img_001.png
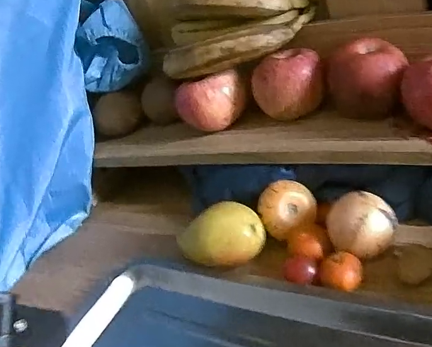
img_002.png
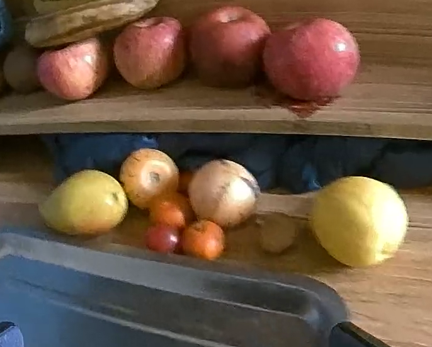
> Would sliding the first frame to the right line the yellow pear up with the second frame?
no
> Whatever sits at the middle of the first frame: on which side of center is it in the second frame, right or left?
left
